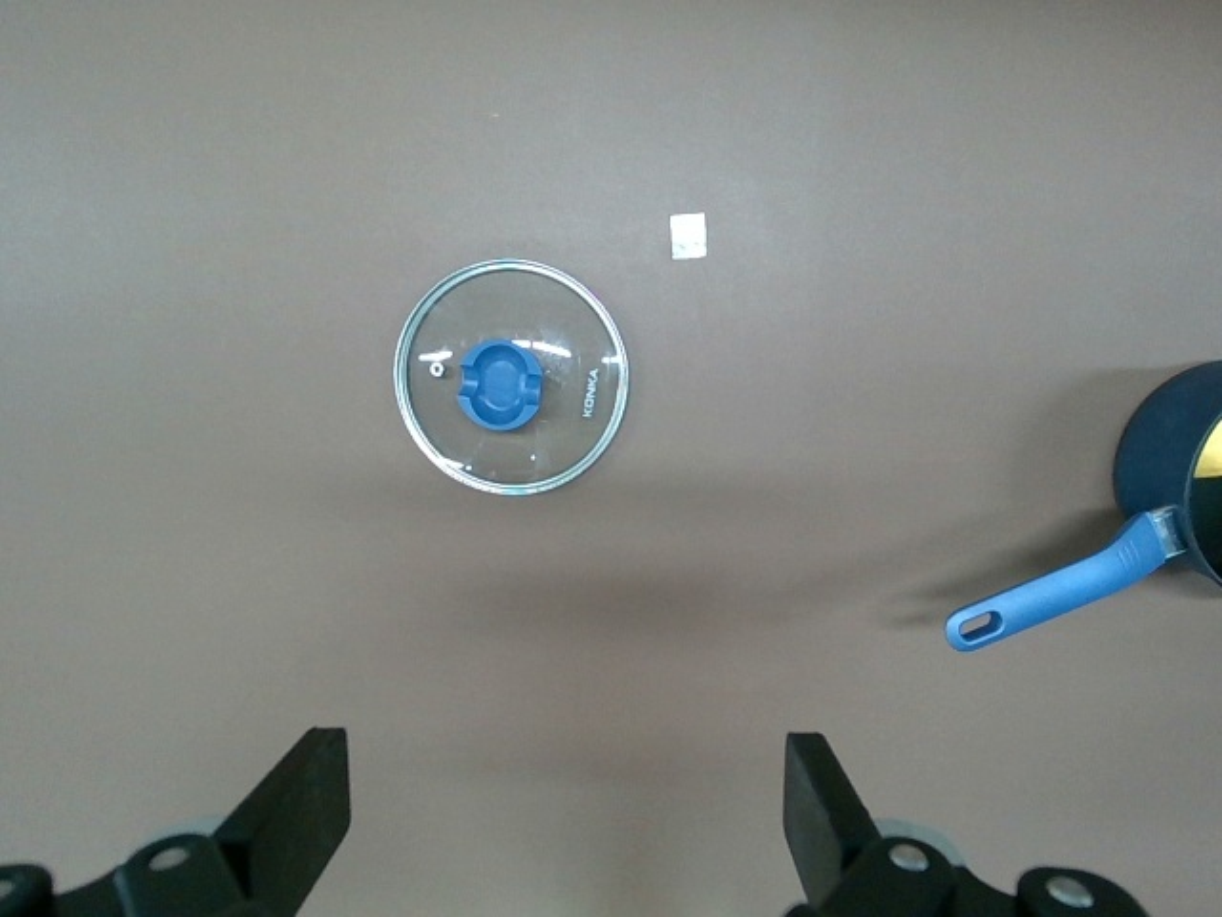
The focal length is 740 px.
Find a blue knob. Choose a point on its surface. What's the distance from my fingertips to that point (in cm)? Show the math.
Where the fingertips would meet: at (570, 746), depth ≈ 16.4 cm
Blue knob: at (503, 373), depth ≈ 50.2 cm
Ahead = object depth − fingertip depth = 50.2 − 16.4 = 33.8 cm
Right of the fingertips ≈ -6.7 cm
Down from the fingertips ≈ -12.5 cm
Distance = √(ahead² + right² + down²) = √(33.8² + (-6.7)² + (-12.5)²) = 36.7 cm
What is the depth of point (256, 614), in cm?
58.4
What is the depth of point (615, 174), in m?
0.523
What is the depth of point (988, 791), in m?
0.598
